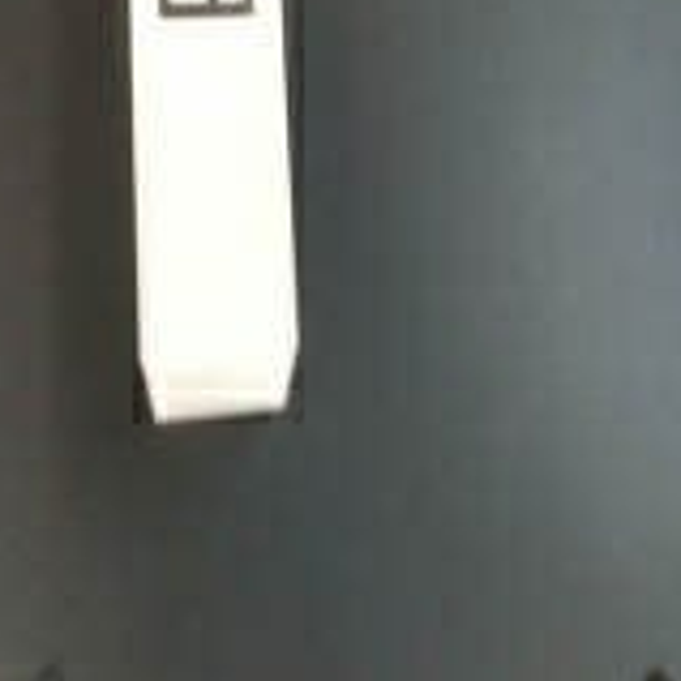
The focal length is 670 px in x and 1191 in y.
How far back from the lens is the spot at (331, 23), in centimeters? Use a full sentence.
The distance from the camera to the spot at (331, 23) is 17.9 centimeters.
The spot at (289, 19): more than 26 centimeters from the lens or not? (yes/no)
No
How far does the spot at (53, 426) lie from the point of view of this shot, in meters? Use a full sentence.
The spot at (53, 426) appears at a camera distance of 0.152 meters.
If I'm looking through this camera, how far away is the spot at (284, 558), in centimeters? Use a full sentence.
In this image, the depth of the spot at (284, 558) is roughly 15.5 centimeters.
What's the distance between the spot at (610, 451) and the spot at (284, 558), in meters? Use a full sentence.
The spot at (610, 451) and the spot at (284, 558) are 0.083 meters apart.
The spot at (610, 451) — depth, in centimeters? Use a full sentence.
The camera is separated from the spot at (610, 451) by 17.2 centimeters.
